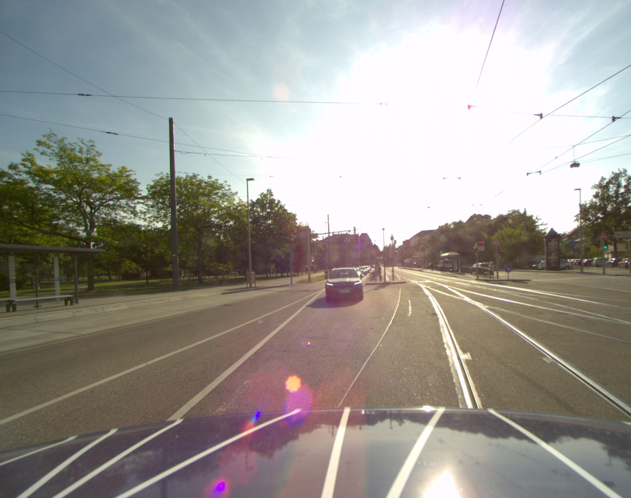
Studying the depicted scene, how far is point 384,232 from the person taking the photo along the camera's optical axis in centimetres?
2372

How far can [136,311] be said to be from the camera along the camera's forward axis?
12.7 m

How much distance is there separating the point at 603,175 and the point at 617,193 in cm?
574

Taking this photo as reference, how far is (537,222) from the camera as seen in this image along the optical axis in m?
61.1

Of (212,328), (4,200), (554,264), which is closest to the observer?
(212,328)

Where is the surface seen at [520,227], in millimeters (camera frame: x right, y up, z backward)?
(39445, 4108, -49490)

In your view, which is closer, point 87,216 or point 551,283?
point 551,283

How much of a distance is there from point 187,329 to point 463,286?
50.9 feet

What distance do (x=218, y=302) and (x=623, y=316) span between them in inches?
630

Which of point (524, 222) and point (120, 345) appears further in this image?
point (524, 222)

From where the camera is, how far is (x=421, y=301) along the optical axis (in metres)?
11.0

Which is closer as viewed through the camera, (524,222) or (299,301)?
(299,301)

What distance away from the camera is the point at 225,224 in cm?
3075

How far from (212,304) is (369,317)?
30.3 feet

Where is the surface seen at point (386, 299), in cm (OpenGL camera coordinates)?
(336, -235, -1241)

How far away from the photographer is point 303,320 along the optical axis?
9.06m

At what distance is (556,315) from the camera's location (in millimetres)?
6946

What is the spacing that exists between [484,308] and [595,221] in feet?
190

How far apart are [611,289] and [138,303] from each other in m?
22.2

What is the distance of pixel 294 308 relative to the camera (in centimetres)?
1195

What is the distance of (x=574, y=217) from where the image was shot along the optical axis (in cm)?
4933

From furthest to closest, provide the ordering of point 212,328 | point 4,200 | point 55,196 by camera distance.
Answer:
point 55,196
point 4,200
point 212,328

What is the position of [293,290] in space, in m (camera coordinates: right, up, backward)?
(-1.54, -3.27, -21.95)
